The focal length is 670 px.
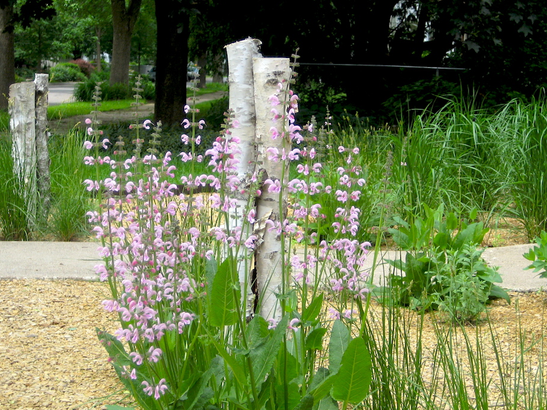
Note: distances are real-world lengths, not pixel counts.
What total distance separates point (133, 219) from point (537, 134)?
5293mm

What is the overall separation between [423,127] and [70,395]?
16.4 ft

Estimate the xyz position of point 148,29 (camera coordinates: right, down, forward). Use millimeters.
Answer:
(-7508, -10559, 40657)

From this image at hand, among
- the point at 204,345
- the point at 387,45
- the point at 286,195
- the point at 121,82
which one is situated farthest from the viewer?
the point at 121,82

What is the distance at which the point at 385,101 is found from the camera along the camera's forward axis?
11566 mm

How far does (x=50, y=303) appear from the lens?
4.46 m

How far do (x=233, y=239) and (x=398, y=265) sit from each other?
2205mm

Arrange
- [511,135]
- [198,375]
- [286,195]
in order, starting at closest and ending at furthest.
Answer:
[198,375] < [286,195] < [511,135]

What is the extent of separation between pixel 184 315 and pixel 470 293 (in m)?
2.32

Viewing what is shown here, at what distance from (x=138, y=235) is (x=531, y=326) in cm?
272

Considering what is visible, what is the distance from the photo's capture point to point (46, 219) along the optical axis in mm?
6376

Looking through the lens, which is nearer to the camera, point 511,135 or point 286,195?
point 286,195

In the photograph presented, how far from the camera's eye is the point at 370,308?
153 inches

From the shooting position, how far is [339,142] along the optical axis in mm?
8088

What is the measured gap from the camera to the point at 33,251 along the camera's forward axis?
5.74 metres

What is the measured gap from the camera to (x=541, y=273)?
13.5 feet

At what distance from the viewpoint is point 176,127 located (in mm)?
11783

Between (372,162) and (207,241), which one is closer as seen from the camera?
(207,241)

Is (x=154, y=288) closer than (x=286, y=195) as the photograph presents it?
Yes

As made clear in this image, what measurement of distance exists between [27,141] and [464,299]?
457cm

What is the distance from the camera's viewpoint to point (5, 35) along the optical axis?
16.9 metres

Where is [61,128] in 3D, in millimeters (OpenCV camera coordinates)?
(-4298, -1557, 13632)

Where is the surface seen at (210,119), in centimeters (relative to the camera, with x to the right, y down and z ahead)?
(-130, -179, 1405)
